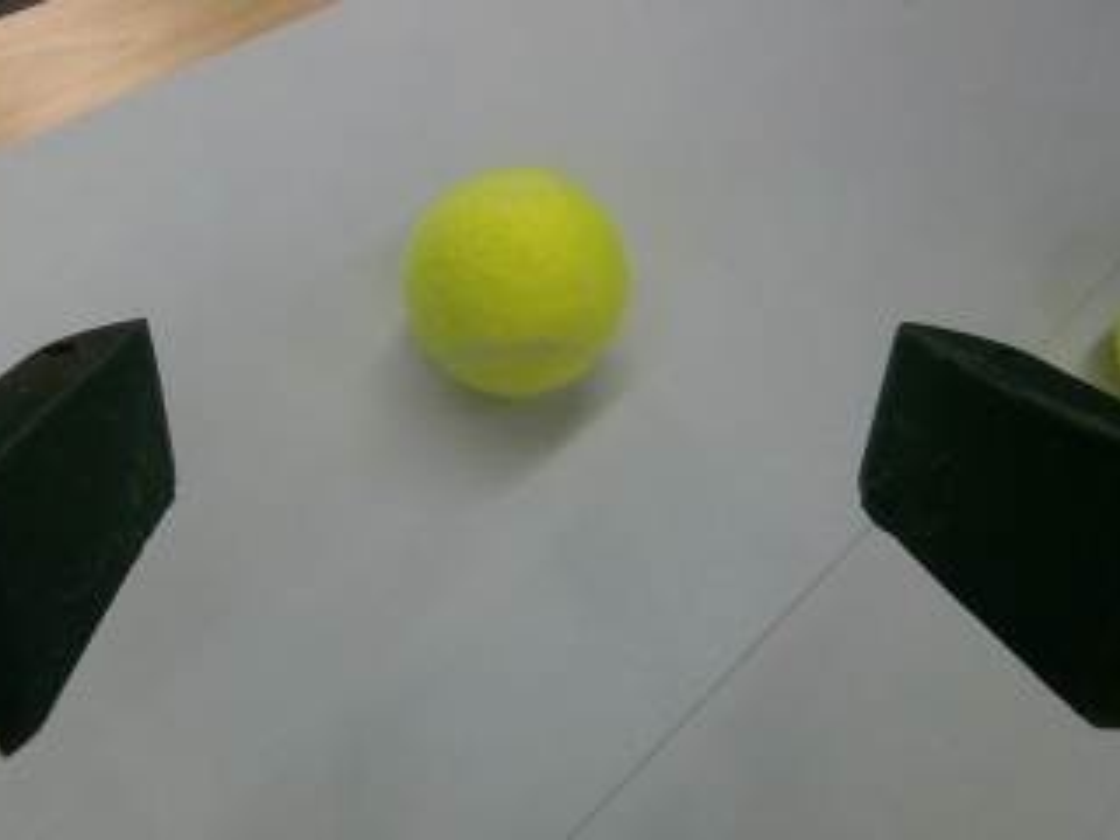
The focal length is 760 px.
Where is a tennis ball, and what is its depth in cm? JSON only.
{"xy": [516, 267], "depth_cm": 19.6}
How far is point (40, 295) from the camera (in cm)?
24.6
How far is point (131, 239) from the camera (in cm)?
26.0
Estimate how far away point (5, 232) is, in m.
0.258
